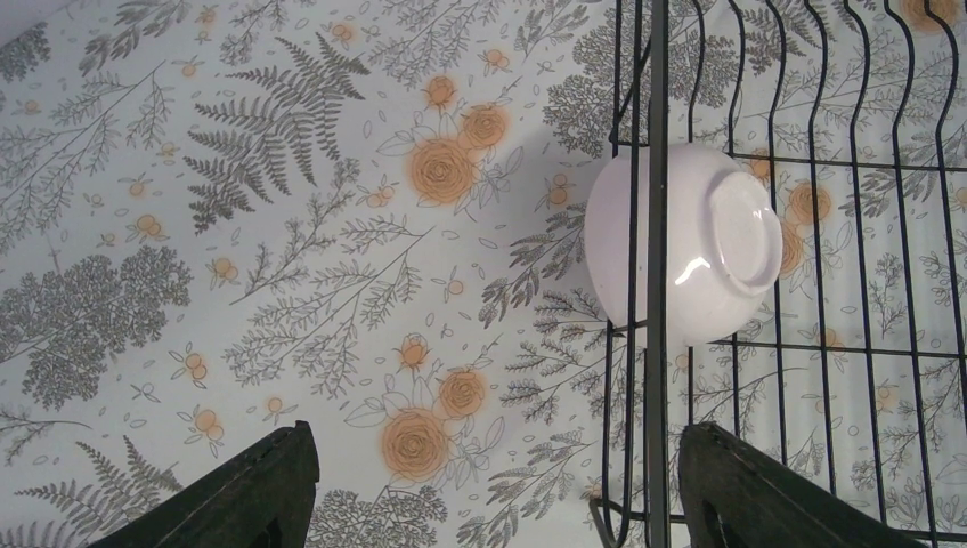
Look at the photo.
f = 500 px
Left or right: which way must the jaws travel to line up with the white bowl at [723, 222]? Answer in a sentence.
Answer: Relative to the gripper, the white bowl at [723, 222] is on the right.
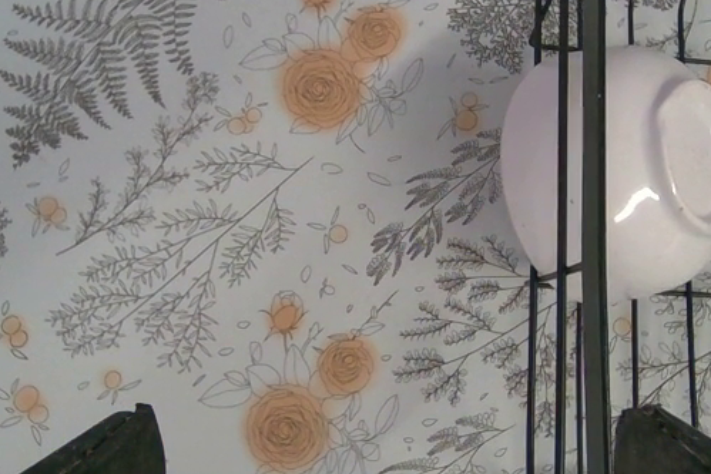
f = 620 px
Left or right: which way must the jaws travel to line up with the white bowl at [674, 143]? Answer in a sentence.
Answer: Relative to the gripper, the white bowl at [674, 143] is on the right.
